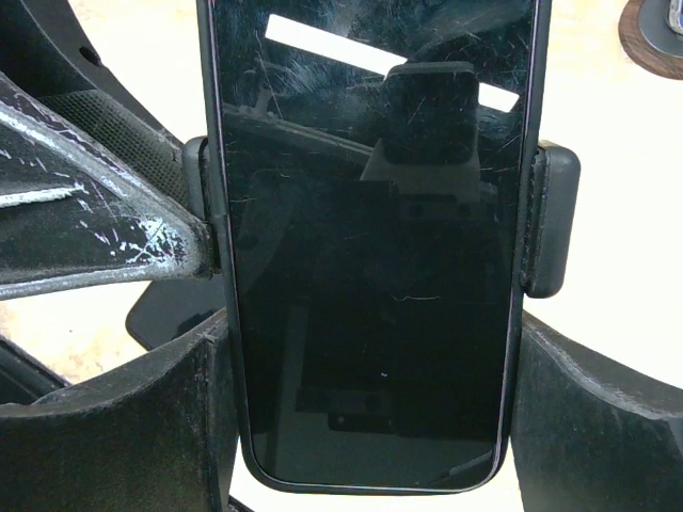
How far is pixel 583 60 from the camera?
0.35m

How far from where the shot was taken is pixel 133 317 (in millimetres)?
372

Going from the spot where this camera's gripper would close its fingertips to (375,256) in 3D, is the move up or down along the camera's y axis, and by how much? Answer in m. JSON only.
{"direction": "up", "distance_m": 0.018}

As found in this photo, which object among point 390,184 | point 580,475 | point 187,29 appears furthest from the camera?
point 187,29

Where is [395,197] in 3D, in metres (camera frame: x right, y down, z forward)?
(0.012, -0.013, 0.104)

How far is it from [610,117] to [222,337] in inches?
13.55

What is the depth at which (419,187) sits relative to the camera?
103mm

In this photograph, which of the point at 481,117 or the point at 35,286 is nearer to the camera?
the point at 481,117

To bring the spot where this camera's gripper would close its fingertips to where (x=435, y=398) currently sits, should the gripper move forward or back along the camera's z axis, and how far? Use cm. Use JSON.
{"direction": "back", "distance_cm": 3.3}

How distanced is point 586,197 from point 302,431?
0.947ft

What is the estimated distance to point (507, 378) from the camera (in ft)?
0.37

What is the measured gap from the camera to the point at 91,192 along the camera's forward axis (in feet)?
0.38

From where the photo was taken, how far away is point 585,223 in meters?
0.32

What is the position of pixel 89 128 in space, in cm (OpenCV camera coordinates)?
(-7.6, -3.9, 14.7)

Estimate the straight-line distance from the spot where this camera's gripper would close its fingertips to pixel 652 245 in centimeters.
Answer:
25.7

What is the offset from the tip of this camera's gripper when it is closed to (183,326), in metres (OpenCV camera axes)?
(-0.130, 0.036, 0.210)

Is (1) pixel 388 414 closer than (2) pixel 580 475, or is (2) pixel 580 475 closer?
(2) pixel 580 475

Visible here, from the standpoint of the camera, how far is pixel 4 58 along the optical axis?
0.479ft

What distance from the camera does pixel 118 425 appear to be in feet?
0.23

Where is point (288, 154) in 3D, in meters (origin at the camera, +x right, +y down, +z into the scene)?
(-0.011, -0.022, 0.104)

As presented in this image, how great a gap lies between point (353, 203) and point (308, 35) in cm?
3.6

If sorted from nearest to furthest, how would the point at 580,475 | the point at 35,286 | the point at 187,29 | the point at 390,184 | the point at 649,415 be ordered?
the point at 649,415
the point at 580,475
the point at 390,184
the point at 35,286
the point at 187,29

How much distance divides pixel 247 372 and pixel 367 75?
0.08 metres

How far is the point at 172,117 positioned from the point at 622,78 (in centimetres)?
38.1

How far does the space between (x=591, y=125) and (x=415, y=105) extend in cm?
30.3

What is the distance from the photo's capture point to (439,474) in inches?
4.79
